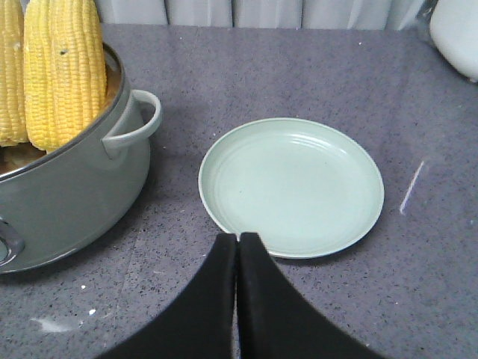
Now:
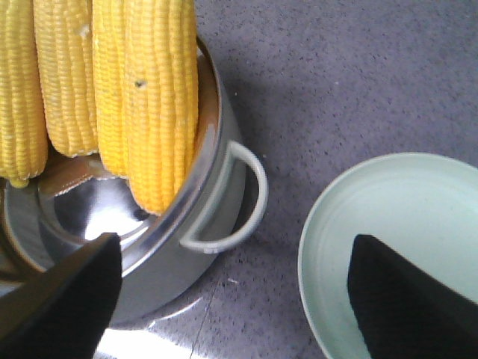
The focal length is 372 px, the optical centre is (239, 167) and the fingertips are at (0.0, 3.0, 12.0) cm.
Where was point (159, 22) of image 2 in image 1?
[76, 15]
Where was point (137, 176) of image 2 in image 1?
[62, 122]
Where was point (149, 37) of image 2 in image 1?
[69, 23]
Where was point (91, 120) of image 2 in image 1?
[20, 110]
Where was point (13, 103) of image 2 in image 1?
out of view
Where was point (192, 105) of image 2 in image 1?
[101, 69]
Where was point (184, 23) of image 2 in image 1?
[92, 18]
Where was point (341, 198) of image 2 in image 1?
[225, 153]
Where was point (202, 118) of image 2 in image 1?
[110, 82]
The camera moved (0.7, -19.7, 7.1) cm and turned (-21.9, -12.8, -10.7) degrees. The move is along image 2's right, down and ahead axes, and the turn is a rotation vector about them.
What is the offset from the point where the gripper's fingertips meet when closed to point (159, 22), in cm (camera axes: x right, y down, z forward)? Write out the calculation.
Match in image 1: (76, 15)
Lens distortion: small
Corrected for the turn = (76, 15) rotated by (21.9, 12.8, 10.7) degrees = (188, -202)
Disparity in y = -202 - 22 = -224 px
Pixels from centre = -202 - 167 = -369 px
Depth = (focal length * move down - pixels from centre * move ahead) / disparity = (372 * (-19.7) - (-369) * 7.1) / (-224) = (-7328.4 - (-2619.9)) / (-224) = -4708.5 / (-224) = 21.0 cm
Right of the camera = (x - centre x) * depth / focal length = (159 - 239) * 21.0 / 372 = -4.5 cm
Down from the camera = (y - centre y) * depth / focal length = (22 - 167) * 21.0 / 372 = -8.2 cm
From the fingertips = (right, down, depth) - fingertips = (-4.5, -8.2, 21.0) - (0.0, 3.0, 12.0) = (-4.5, -11.2, 9.0) cm
If I closed now, would that point be between the fingertips? no
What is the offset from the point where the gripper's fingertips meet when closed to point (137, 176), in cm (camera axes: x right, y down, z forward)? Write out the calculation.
Match in image 1: (62, 122)
Lens distortion: small
Corrected for the turn = (62, 122) rotated by (21.9, 12.8, 10.7) degrees = (164, -55)
Disparity in y = -55 - 176 = -231 px
Pixels from centre = -55 - 167 = -222 px
Depth = (focal length * move down - pixels from centre * move ahead) / disparity = (372 * (-19.7) - (-222) * 7.1) / (-231) = (-7328.4 - (-1576.2)) / (-231) = -5752.2 / (-231) = 24.9 cm
Right of the camera = (x - centre x) * depth / focal length = (137 - 239) * 24.9 / 372 = -6.8 cm
Down from the camera = (y - centre y) * depth / focal length = (176 - 167) * 24.9 / 372 = 0.6 cm
From the fingertips = (right, down, depth) - fingertips = (-6.8, 0.6, 24.9) - (0.0, 3.0, 12.0) = (-6.8, -2.4, 12.9) cm
If I closed now, would that point be between the fingertips? no
